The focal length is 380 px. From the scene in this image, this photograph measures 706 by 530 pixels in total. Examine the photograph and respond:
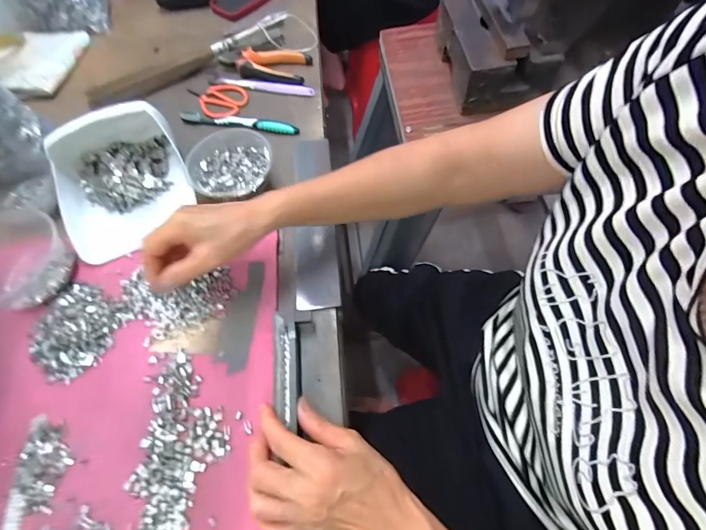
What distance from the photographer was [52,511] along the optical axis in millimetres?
327

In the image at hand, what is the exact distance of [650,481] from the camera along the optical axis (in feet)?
0.710

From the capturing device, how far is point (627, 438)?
0.235 meters

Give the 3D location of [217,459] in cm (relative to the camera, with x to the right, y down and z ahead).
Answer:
(-12.2, 17.1, 34.0)

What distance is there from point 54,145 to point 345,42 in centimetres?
95.0

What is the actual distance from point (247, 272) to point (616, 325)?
0.334 m

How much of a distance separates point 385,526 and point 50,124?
656 mm

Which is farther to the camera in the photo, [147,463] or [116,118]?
[116,118]

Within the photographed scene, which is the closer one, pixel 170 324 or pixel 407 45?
pixel 170 324

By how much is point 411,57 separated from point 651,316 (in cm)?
57.9

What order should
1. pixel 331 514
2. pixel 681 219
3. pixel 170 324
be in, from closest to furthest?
pixel 681 219
pixel 331 514
pixel 170 324

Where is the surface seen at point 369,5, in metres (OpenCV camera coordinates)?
(0.045, -0.748, 1.041)

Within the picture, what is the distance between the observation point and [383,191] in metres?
0.375

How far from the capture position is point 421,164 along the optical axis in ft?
1.206

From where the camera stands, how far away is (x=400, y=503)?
307 mm

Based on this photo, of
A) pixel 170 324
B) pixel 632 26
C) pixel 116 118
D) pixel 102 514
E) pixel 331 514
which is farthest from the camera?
pixel 632 26

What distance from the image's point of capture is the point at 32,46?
62.2 centimetres

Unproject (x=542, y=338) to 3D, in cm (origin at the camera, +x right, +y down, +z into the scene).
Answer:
(15.1, 5.8, 31.3)

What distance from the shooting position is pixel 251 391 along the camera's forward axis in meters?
0.369

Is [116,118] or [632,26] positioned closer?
[116,118]

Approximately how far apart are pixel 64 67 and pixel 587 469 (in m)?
0.882

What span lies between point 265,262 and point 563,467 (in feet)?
1.046

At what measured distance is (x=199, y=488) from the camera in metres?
0.332
